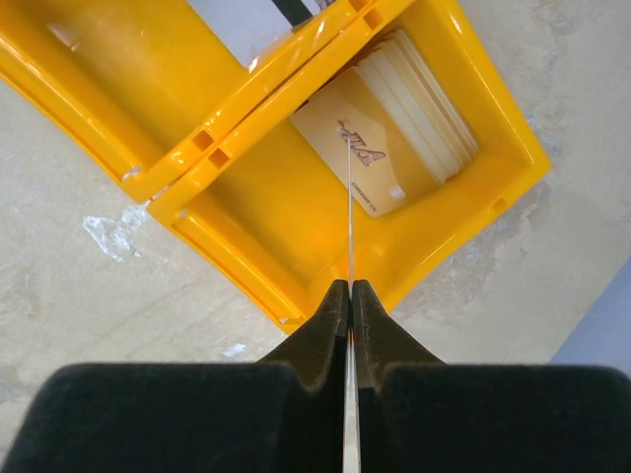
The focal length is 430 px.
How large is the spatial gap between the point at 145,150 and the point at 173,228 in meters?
0.044

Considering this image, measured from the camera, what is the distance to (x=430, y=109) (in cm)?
23.5

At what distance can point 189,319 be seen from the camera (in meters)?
0.298

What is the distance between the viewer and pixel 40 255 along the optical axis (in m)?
0.272

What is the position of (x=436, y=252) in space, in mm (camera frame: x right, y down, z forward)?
(64, 9, 221)

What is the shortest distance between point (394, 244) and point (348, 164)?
0.057 meters

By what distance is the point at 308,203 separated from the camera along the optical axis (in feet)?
0.925

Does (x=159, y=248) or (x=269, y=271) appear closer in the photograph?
(x=269, y=271)

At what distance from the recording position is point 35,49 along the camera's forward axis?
0.210 m

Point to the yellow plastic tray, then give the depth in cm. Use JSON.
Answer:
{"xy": [226, 149], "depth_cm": 18.7}

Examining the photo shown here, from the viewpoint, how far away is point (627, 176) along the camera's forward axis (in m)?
0.310

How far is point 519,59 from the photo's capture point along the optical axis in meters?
0.272

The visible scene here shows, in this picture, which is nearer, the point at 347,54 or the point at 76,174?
the point at 347,54

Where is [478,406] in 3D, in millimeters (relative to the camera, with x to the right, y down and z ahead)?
(12, 13, 31)

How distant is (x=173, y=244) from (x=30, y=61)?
119mm

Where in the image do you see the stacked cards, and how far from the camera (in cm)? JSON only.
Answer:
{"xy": [426, 102], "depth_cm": 23.4}

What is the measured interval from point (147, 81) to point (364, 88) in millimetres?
121

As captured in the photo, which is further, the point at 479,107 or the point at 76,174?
the point at 76,174

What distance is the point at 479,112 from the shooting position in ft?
0.710
